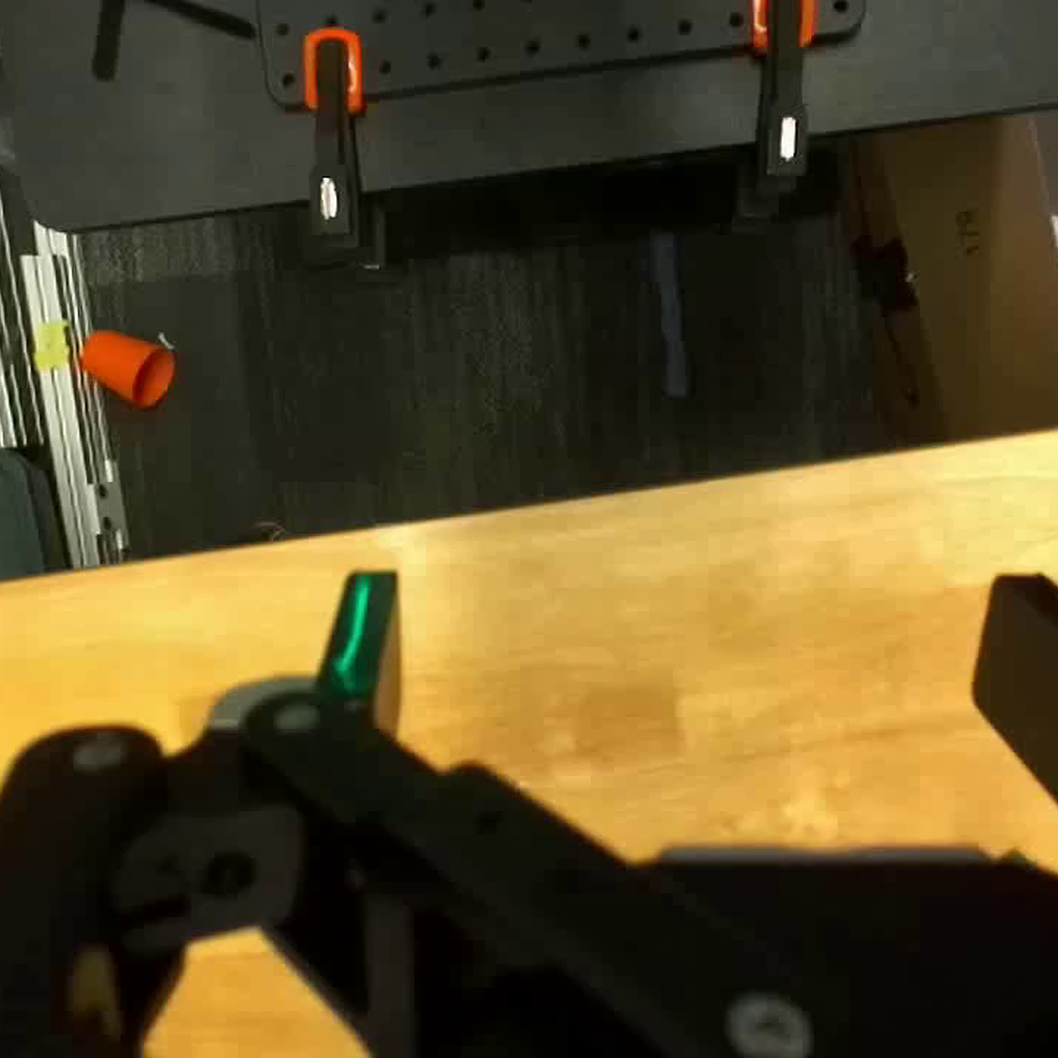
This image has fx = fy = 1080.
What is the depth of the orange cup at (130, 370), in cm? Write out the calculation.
True size: about 10.9 cm
Edges: (78, 360), (173, 379)
Apparent size = sqrt((173 - 78)^2 + (379 - 360)^2) = 97 px
Depth = focal length * true size / apparent size = 1080 * 10.9 / 97 = 121.4 cm
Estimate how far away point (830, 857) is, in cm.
9.4
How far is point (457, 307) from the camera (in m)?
1.333
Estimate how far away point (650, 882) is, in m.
0.083
